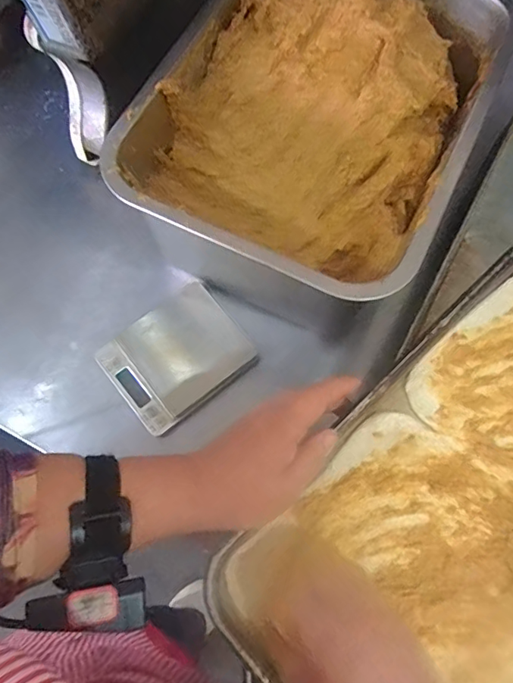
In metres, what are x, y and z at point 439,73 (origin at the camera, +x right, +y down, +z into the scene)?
(0.171, -0.252, 0.487)

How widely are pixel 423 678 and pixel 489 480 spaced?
153mm

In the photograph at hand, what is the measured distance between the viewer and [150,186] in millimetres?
476

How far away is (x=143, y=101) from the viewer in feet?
1.405

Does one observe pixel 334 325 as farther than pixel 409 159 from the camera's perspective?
Yes

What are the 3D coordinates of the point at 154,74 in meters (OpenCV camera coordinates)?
(-0.087, -0.229, 0.442)

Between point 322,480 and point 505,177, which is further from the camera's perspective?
point 505,177

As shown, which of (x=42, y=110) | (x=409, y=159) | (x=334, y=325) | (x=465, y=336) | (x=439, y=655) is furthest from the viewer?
(x=42, y=110)

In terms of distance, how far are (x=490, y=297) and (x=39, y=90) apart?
0.552 m

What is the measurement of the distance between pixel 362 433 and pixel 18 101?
559 millimetres

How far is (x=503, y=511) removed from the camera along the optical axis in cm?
38.1

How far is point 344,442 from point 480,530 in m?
0.112

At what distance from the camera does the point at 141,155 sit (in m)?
0.451

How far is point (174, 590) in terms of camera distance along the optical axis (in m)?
1.112

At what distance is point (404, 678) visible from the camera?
28.1 cm

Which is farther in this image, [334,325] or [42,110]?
[42,110]

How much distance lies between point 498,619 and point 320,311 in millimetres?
288

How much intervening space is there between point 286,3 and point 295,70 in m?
0.070

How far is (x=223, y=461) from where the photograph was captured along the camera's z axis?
0.337m

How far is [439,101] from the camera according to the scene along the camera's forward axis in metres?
0.496

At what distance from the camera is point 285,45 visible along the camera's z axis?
48.5cm

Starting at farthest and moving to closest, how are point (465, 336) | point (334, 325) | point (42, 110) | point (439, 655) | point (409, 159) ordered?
point (42, 110)
point (334, 325)
point (409, 159)
point (465, 336)
point (439, 655)

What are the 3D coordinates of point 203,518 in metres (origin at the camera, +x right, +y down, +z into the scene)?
(-0.034, 0.113, 0.334)
